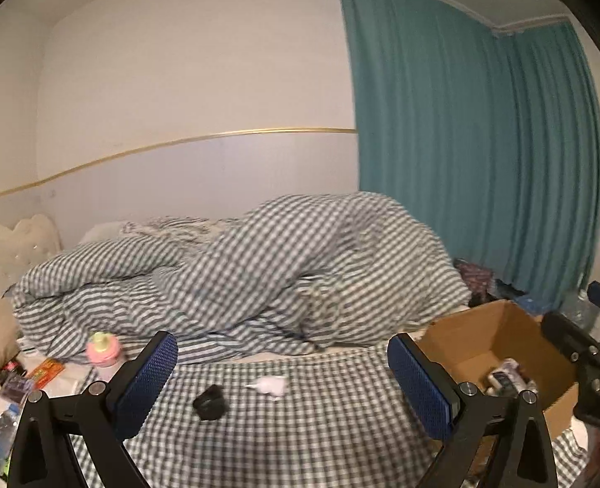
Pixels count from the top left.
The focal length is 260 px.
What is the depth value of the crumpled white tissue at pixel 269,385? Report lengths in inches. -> around 17.3 inches
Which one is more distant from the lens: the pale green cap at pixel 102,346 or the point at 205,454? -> the pale green cap at pixel 102,346
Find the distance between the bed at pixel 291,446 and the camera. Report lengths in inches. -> around 13.3 inches
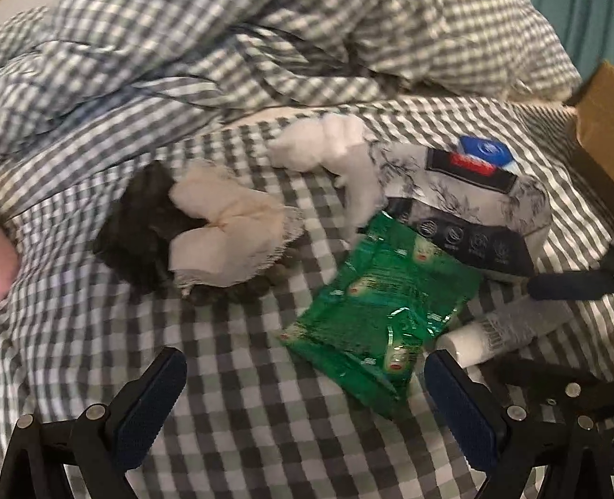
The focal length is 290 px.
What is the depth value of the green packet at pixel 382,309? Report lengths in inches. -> around 5.0 inches
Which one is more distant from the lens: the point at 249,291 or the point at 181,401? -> the point at 249,291
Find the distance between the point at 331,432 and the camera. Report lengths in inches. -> around 4.4 inches
